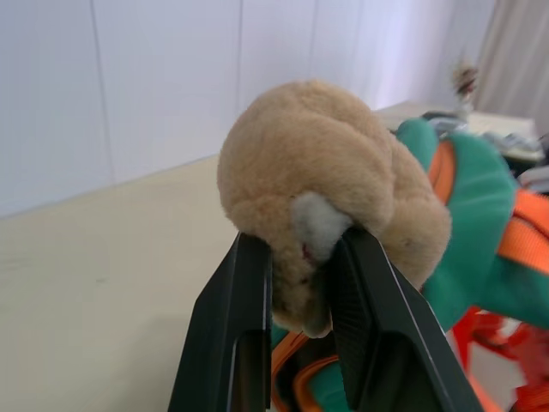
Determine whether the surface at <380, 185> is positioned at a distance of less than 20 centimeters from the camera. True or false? true
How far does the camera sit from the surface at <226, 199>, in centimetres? ~8.5 centimeters
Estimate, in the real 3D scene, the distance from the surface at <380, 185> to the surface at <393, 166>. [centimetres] ~1.8 centimeters
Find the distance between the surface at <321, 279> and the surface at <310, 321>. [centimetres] ~1.0 centimeters
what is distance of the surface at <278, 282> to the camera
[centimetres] ~7.7 centimeters
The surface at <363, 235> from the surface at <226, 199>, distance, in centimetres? ~3.4 centimeters
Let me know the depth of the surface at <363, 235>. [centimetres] ~7.5 centimeters
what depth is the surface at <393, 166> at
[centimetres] ~9.2 centimeters
